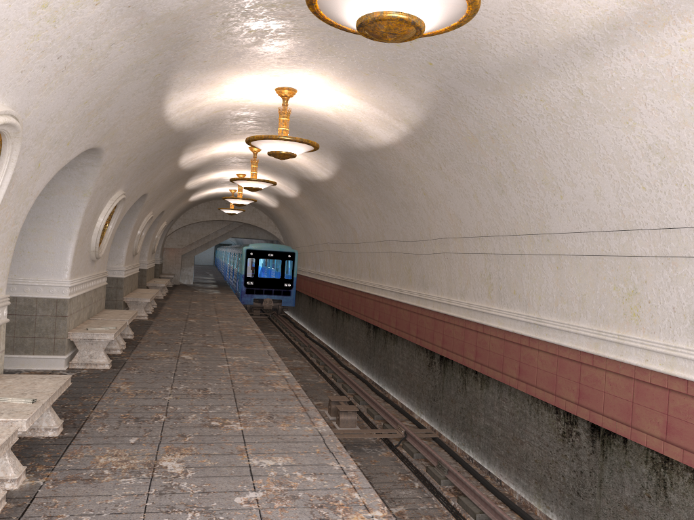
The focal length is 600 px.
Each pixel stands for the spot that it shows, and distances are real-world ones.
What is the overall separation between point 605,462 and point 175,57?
578 centimetres

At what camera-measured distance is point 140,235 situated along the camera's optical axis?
49.8 ft

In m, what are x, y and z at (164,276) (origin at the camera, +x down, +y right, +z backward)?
(0.72, -7.93, -26.11)

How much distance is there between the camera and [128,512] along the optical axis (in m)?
3.99

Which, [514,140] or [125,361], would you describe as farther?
[125,361]

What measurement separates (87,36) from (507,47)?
10.9ft

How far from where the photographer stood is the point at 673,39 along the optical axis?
3898 millimetres

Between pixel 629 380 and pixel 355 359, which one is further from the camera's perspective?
pixel 355 359

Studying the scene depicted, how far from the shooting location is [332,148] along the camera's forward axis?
1105 centimetres

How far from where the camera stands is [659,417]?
511 cm

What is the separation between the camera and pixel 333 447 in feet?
18.4

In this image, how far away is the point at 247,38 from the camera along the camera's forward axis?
604 centimetres

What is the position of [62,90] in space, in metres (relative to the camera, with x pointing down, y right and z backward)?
(-1.33, -2.23, -4.70)

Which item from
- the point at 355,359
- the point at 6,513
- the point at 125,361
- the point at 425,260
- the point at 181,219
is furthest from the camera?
the point at 181,219

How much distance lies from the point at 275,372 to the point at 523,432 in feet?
11.9

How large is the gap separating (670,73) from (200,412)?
211 inches

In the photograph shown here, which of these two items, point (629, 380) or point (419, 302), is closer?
point (629, 380)

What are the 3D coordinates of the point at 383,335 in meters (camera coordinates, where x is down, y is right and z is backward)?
(1.65, 0.79, -13.13)

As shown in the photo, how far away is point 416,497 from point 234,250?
908 inches

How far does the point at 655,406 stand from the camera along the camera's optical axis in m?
5.16

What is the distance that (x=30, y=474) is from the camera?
452cm

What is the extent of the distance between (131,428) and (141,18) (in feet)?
12.2

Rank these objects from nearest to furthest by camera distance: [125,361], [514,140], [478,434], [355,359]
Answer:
[514,140]
[478,434]
[125,361]
[355,359]
